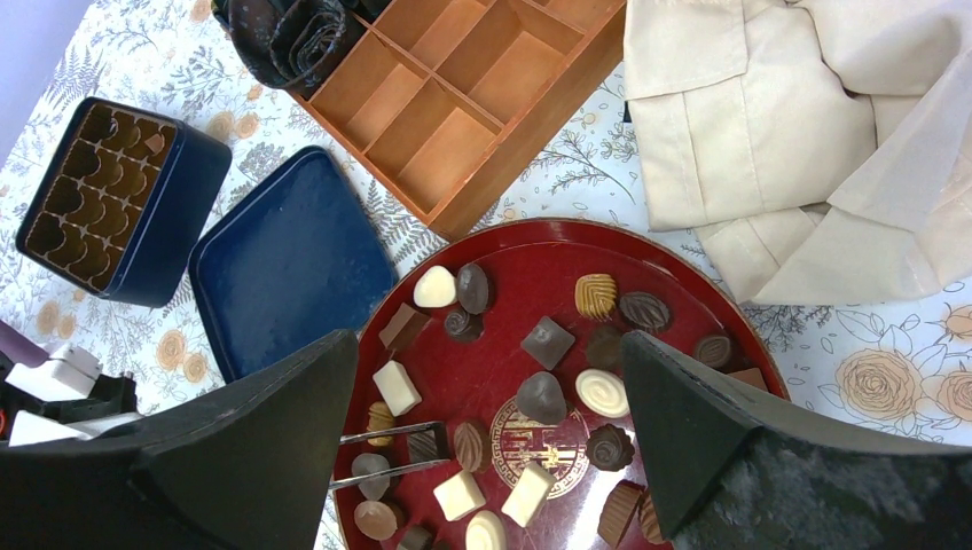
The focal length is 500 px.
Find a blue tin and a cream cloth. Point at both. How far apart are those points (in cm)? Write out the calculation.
Blue tin: at (172, 218), depth: about 47.1 cm
Cream cloth: at (781, 138), depth: about 28.4 cm
Difference in the image plane: about 47.3 cm
Depth difference = 47.1 - 28.4 = 18.7 cm
Distance = sqrt(difference in the image plane^2 + depth difference^2) = sqrt(47.3^2 + 18.7^2) = 50.9 cm
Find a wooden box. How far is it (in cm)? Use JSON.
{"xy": [459, 103], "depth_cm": 39.0}
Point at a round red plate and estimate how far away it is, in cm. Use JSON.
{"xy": [516, 264], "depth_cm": 36.2}
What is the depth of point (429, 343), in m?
0.375
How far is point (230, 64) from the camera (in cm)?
54.5
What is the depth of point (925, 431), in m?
0.263
